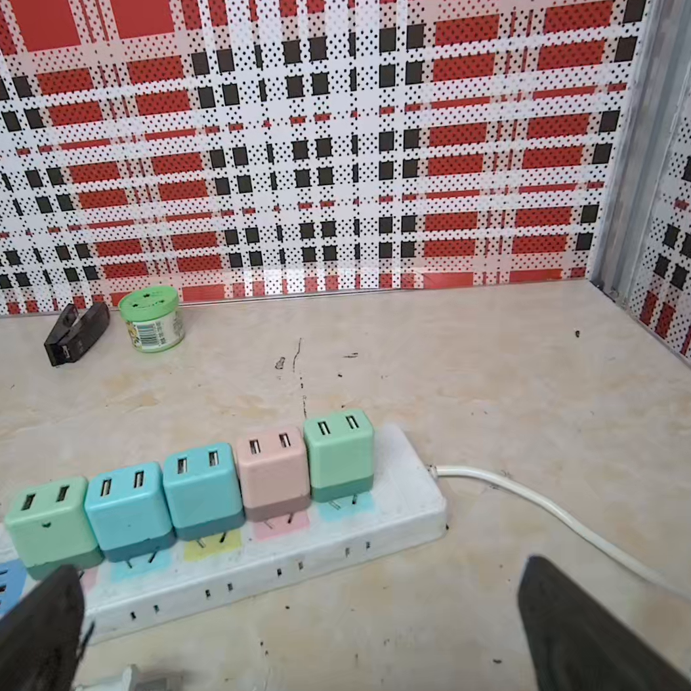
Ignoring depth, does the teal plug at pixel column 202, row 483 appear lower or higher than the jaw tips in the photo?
Higher

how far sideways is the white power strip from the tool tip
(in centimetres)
5.3 cm to the left

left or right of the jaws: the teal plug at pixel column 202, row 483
Left

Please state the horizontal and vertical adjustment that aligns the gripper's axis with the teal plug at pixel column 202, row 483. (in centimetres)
5.0 cm to the left; 9.1 cm down

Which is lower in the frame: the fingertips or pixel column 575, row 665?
Pixel column 575, row 665

